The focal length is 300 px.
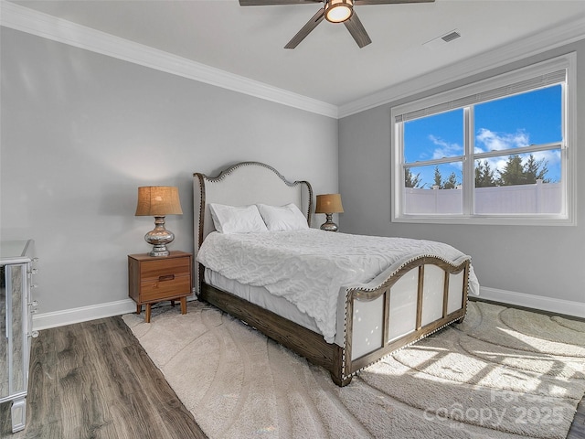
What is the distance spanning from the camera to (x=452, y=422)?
1465 millimetres

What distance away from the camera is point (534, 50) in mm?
3105

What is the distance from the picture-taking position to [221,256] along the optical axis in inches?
116

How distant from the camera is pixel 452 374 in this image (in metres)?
1.89

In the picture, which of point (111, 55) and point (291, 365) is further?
point (111, 55)

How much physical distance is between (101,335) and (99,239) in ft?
3.12

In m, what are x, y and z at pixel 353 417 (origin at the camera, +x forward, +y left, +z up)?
(1.50, -0.30, -0.99)

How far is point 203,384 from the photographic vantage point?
178 cm

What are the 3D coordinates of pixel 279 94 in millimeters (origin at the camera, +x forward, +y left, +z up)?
(4363, 192, 1808)

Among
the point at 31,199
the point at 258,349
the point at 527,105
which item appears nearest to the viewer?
the point at 258,349

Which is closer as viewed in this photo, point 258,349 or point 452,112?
point 258,349

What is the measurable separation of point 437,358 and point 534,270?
1.90m

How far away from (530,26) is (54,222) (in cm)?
483

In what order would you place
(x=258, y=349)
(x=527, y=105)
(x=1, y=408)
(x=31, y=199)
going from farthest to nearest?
(x=527, y=105) > (x=31, y=199) > (x=258, y=349) > (x=1, y=408)

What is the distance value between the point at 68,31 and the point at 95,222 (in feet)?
5.88

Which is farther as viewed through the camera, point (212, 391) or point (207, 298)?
point (207, 298)

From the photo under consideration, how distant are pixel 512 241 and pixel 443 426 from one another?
262 cm

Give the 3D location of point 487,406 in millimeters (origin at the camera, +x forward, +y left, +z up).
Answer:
(1587, -1028, -985)

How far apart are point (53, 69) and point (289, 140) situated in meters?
2.80

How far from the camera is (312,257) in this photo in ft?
6.47

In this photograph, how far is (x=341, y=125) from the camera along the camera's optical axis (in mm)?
5137

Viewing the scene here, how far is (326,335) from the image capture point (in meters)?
1.74

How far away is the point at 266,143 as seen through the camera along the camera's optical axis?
4.29 meters
